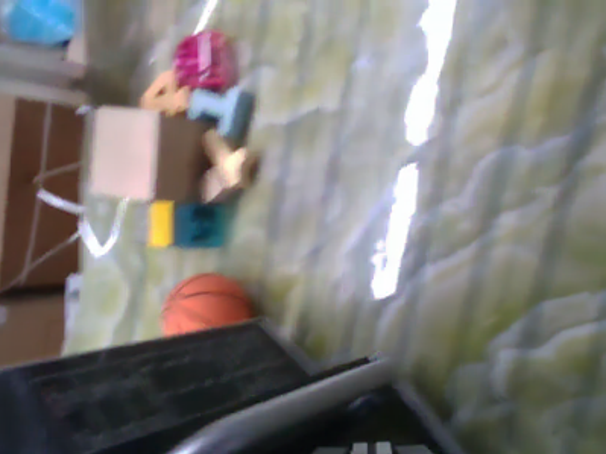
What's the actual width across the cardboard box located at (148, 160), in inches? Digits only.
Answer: 3
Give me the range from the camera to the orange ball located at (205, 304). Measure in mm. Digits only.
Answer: 465
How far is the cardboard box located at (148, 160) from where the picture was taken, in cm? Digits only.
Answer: 47
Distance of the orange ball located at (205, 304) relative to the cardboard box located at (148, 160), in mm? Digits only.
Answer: 108
